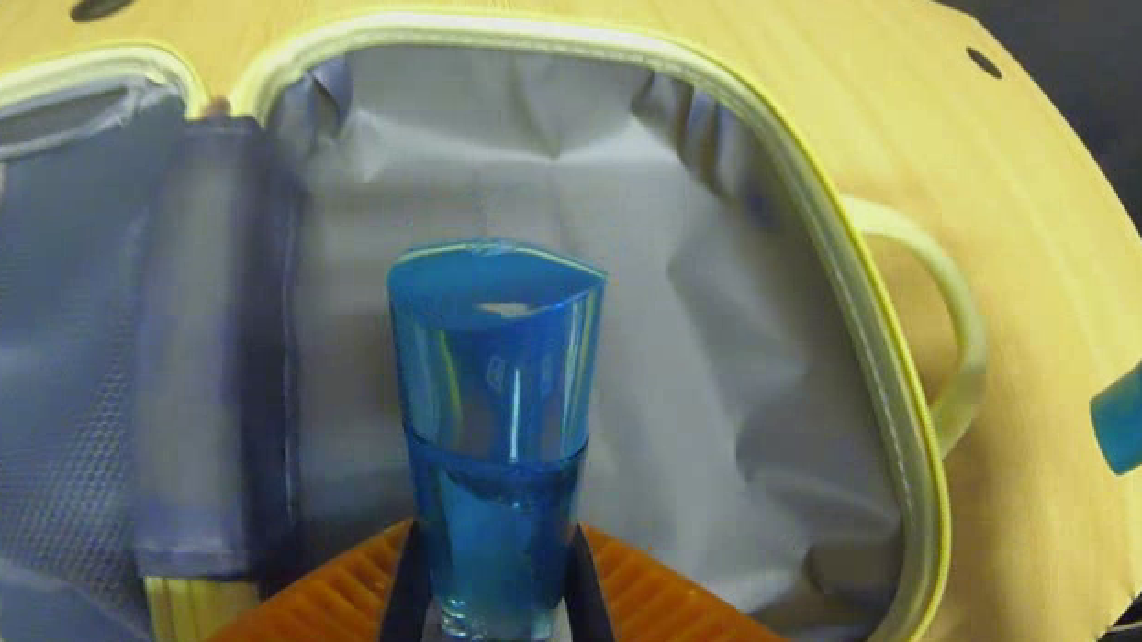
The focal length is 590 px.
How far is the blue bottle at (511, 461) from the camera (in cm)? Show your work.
Physical size ≈ 3.6 cm
Edge pixels: (407, 450), (579, 469)
Apparent size = √((579 − 407)² + (469 − 450)²) = 173 px
Distance = focal length × physical size ÷ apparent size = 590 × 3.6 ÷ 173 = 12.3 cm
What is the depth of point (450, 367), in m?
0.105
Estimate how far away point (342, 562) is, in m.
0.120
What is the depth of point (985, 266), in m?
0.319
